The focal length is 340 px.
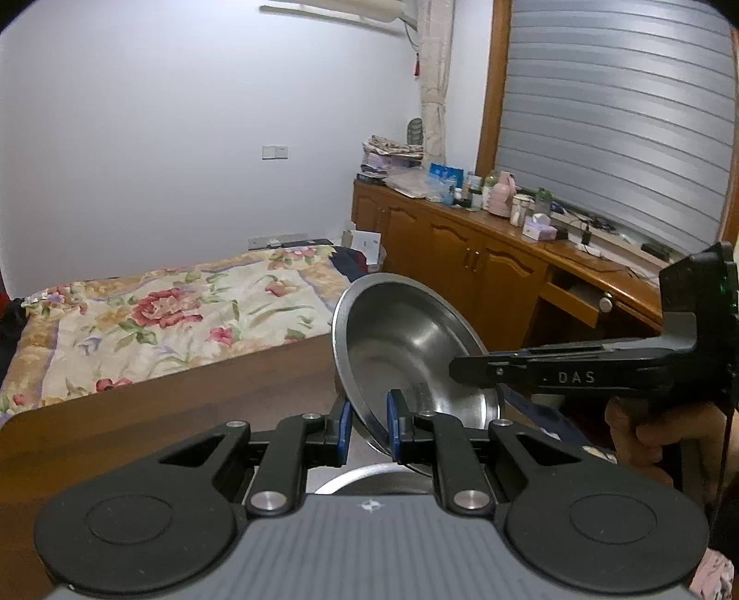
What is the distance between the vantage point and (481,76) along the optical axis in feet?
5.303

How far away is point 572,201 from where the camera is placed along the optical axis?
1477 mm

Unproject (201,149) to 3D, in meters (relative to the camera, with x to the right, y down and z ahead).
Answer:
(-1.010, -0.994, 1.639)

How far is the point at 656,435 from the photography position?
145 mm

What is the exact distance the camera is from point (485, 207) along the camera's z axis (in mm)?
1729

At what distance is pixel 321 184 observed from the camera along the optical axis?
7.144ft

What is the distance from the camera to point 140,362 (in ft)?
2.545

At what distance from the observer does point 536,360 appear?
6.91 inches

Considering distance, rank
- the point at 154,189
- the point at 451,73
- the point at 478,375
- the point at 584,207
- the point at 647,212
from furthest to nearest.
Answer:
the point at 451,73, the point at 154,189, the point at 584,207, the point at 647,212, the point at 478,375

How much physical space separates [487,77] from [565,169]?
2.425ft

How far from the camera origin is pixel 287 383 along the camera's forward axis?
42.5 cm

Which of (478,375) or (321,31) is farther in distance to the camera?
(321,31)

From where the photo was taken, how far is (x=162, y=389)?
37.6 centimetres

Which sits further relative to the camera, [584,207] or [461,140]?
[461,140]

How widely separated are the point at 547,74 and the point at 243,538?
2.112m

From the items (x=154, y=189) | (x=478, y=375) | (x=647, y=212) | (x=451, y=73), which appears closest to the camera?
(x=478, y=375)

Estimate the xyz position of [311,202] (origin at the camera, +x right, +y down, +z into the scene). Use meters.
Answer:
(-0.426, -0.791, 2.205)

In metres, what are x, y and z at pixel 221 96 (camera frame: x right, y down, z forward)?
(-0.884, -1.298, 1.537)

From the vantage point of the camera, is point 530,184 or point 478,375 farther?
point 530,184

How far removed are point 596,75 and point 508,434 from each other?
1.932 meters

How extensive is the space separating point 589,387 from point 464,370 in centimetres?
8.4

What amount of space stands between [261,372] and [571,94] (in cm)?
189.3

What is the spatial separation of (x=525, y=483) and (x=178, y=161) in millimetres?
2145
